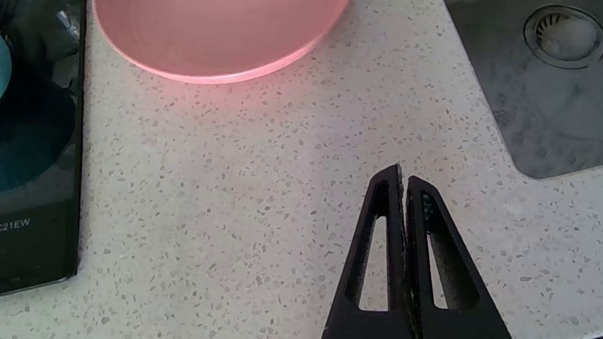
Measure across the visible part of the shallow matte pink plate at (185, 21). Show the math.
Physical size ~ 17.4 cm
Edges: (98, 21), (336, 21)
Size in pixels = 336 - 98 = 238 px
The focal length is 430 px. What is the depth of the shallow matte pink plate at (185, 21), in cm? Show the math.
Depth = focal length * physical size / size in pixels = 430 * 17.4 / 238 = 31.4 cm
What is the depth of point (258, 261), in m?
0.27
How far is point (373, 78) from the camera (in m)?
0.31
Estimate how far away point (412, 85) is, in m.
0.31
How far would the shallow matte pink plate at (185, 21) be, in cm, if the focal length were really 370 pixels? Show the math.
Depth = focal length * physical size / size in pixels = 370 * 17.4 / 238 = 27.1 cm
